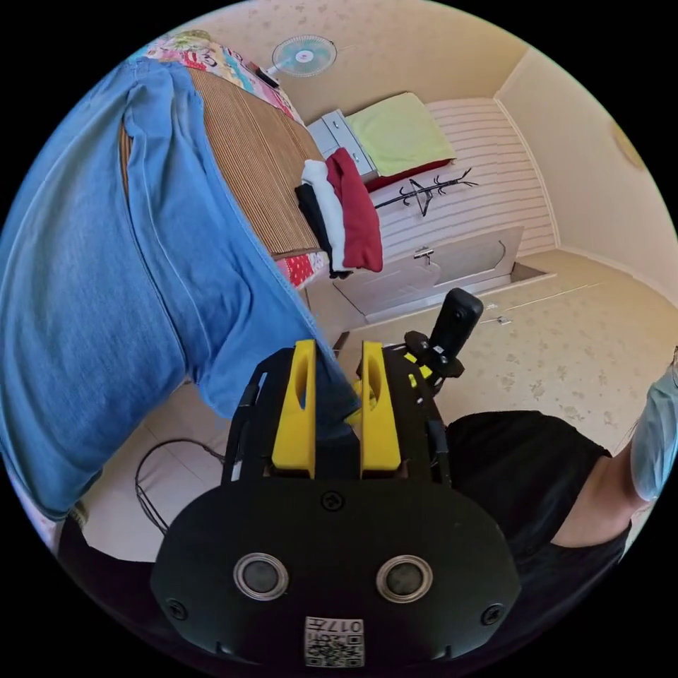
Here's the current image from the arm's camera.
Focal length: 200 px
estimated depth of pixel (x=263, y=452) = 2.4 inches.
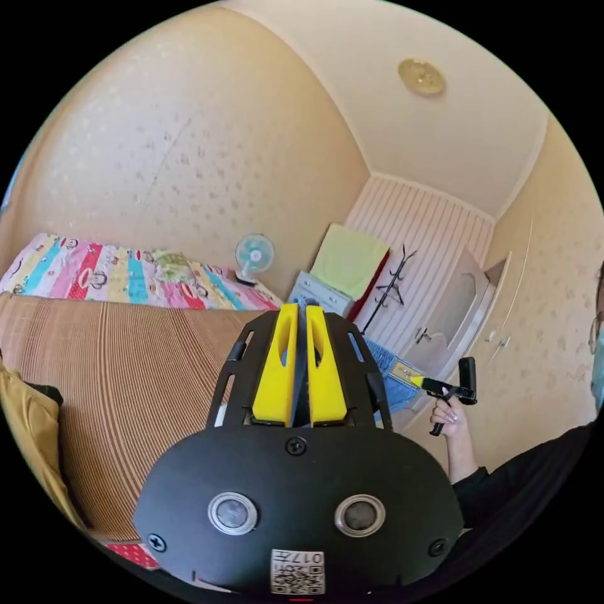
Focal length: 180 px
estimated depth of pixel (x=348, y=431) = 2.0 inches.
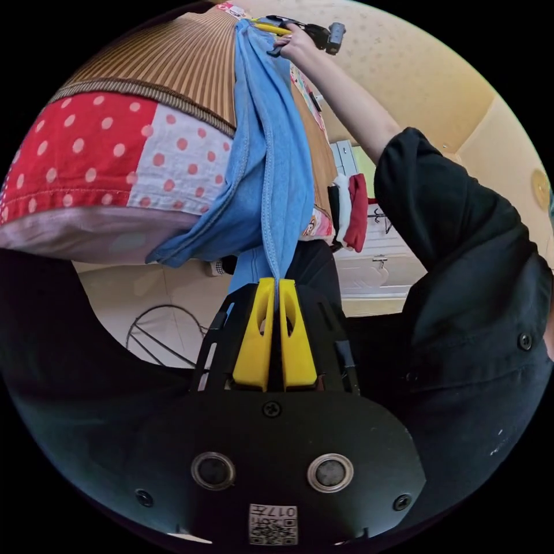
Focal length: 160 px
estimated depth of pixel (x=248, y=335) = 3.1 inches.
